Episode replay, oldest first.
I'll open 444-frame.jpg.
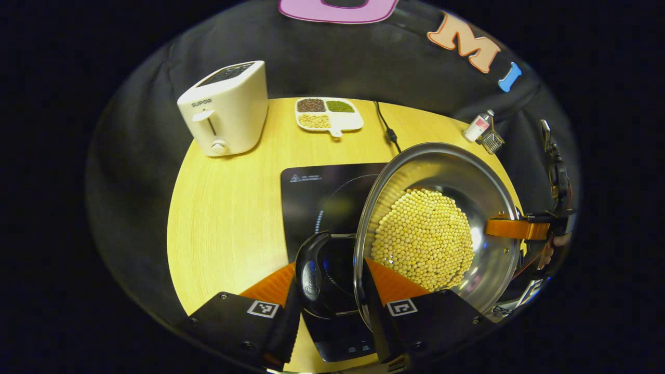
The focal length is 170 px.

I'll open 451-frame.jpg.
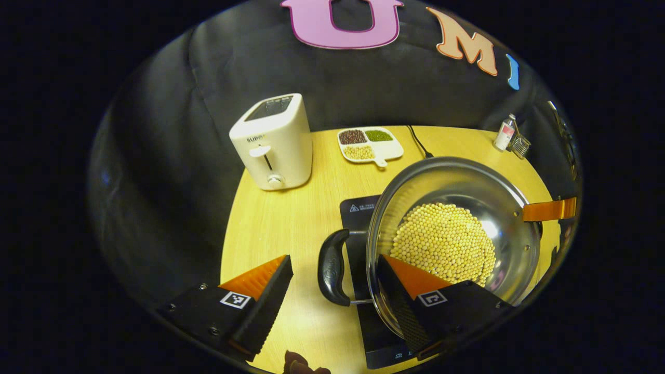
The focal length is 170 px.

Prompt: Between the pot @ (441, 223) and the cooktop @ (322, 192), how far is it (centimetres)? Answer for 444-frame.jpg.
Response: 17.1 cm

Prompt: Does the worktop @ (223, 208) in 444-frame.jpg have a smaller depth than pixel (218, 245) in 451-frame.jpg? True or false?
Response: true

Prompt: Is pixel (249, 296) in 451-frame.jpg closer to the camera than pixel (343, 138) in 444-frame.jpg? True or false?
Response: true

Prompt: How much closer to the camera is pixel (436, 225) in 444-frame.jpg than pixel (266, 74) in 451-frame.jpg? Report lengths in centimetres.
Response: 9.7 cm

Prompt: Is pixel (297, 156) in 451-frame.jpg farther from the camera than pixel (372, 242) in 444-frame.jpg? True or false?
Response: true

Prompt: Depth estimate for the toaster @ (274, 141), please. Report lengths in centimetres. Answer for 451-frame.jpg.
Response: 21.6 cm

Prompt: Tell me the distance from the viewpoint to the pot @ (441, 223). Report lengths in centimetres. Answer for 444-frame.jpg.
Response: 19.0 cm

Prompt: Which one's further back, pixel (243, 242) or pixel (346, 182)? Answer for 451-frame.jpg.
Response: pixel (346, 182)

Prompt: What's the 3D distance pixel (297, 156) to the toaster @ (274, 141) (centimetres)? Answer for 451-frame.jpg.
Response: 5.4 cm

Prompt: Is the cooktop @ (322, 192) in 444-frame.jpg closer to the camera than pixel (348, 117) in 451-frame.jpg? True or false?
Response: true

